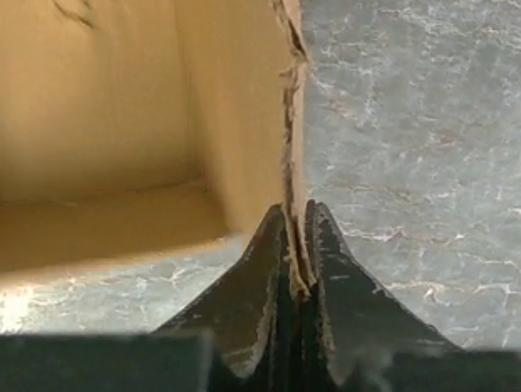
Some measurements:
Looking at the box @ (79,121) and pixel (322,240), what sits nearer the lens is pixel (322,240).
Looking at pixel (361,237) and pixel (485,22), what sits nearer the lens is pixel (485,22).
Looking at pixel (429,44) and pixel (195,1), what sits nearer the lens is pixel (195,1).
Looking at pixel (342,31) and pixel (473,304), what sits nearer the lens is pixel (342,31).
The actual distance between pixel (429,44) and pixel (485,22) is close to 3 centimeters.
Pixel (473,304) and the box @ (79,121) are 30 centimeters apart.
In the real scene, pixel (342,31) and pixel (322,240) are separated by 21 centimeters, point to point.
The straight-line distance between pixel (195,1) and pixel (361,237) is 18 centimeters.
